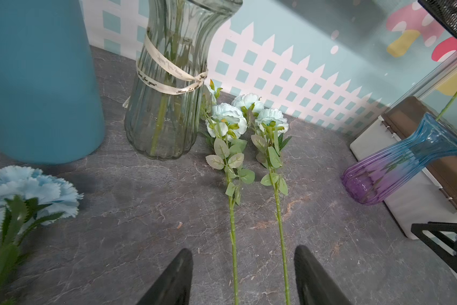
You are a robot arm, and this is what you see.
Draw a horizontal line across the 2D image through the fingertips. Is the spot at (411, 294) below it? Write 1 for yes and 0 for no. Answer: 1
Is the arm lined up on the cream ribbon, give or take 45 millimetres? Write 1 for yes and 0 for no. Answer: 0
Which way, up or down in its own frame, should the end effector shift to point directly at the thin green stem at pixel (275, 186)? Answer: down
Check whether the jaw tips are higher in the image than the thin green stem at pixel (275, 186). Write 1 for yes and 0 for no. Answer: 0
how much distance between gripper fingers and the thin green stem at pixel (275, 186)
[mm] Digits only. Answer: 219
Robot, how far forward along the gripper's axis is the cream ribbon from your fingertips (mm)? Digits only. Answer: 134
